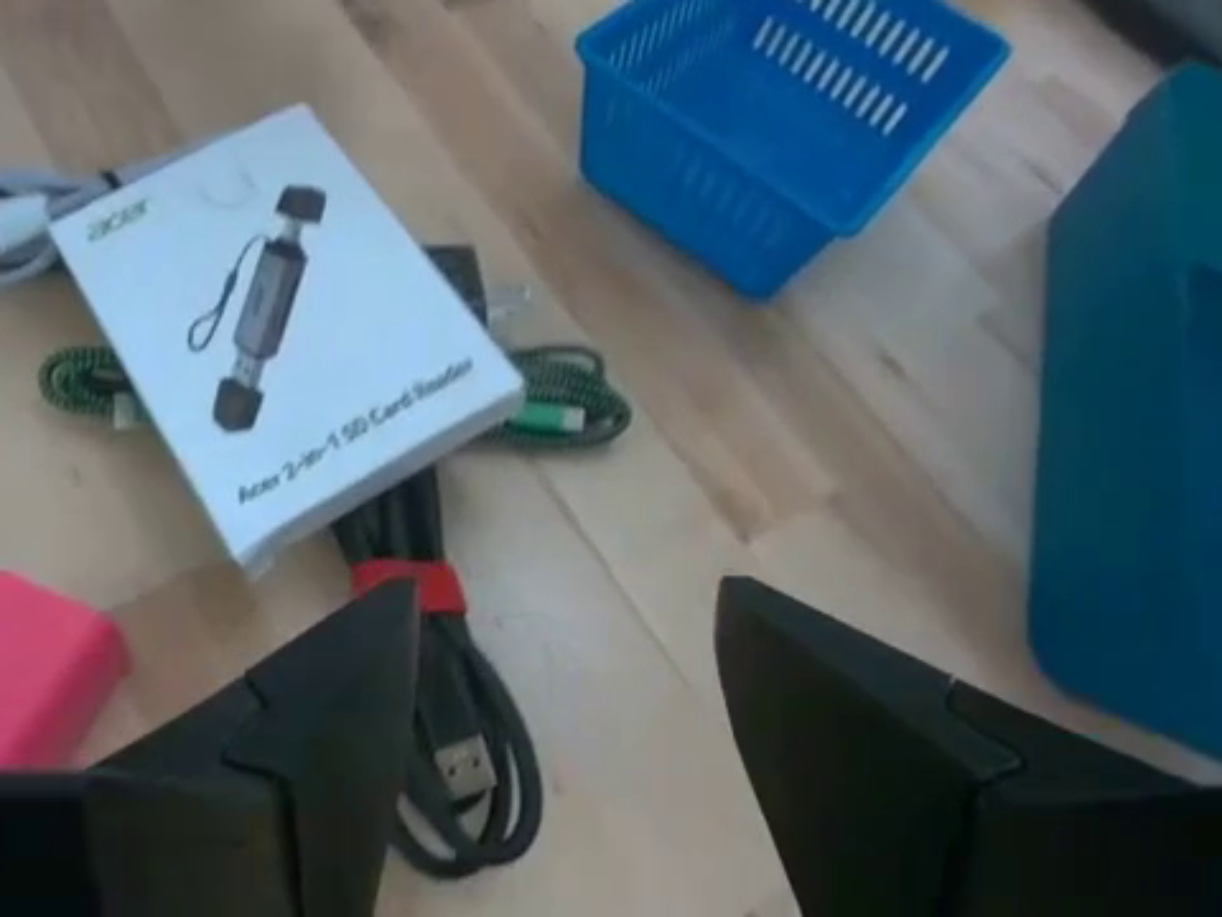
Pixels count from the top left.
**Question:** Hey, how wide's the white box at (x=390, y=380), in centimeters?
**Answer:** 8.3

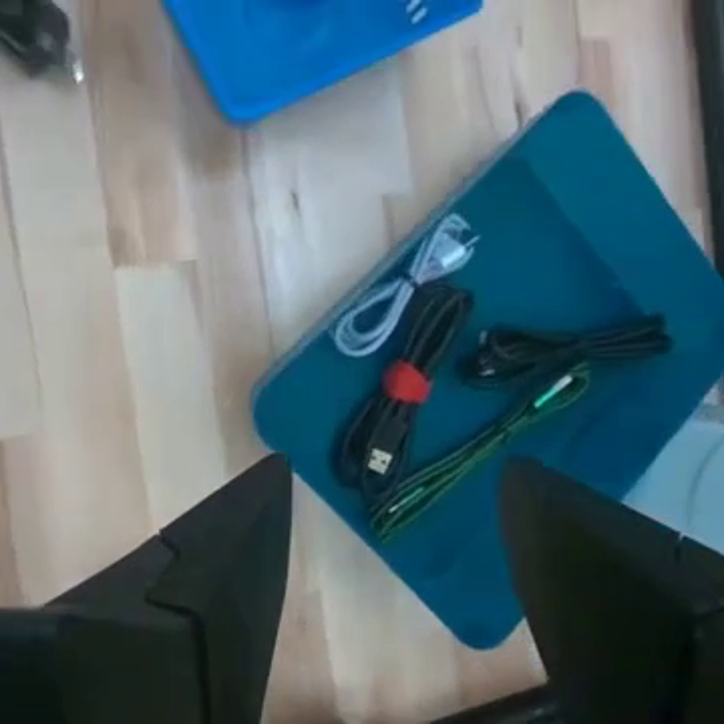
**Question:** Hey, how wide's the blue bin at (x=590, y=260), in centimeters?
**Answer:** 25.8

